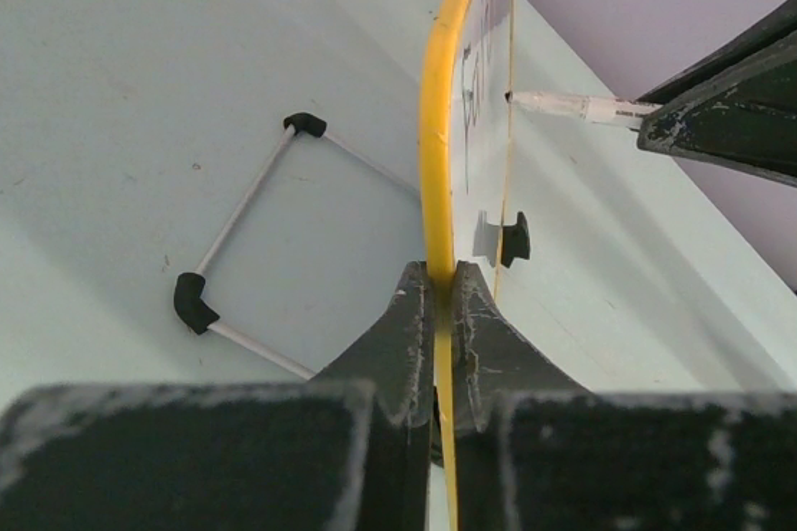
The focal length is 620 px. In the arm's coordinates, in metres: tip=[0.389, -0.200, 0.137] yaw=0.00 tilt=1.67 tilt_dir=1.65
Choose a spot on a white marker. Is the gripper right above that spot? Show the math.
White marker: pixel (605, 111)
Where the gripper would land: (227, 478)
Gap right in the picture ~ 0.058 m
Gap up in the picture ~ 0.097 m
Picture right, in the arm's axes = (cos(yaw), sin(yaw)) = (cos(0.00), sin(0.00)) = (1.000, 0.000)
Picture up, in the arm's axes = (-sin(yaw), cos(yaw)) = (0.000, 1.000)
Move = gap right * picture right + gap up * picture up = 0.058 * (1.000, 0.000) + 0.097 * (0.000, 1.000) = (0.058, 0.097) m
Goal = tip + move = (0.389, -0.200) + (0.058, 0.097) = (0.447, -0.103) m
Length of the move = sqrt(0.058**2 + 0.097**2) = 0.113 m
Lined up (within 0.02 m)? 0.113 >= 0.02, so no
